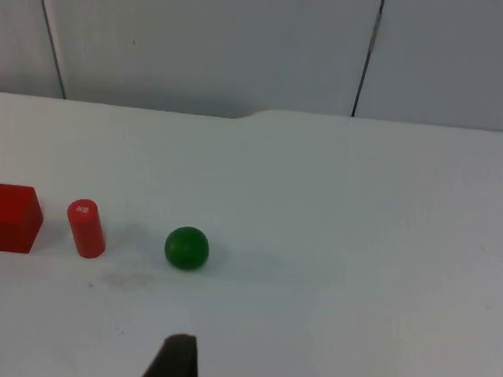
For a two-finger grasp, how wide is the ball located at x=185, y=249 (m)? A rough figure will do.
0.04 m
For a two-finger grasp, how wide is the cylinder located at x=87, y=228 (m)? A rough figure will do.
0.03 m
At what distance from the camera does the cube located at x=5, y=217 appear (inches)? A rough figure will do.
21 in
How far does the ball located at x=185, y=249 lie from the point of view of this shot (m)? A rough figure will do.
0.52 m
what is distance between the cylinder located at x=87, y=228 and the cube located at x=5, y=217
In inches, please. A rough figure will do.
3 in
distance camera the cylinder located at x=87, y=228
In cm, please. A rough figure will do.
52 cm
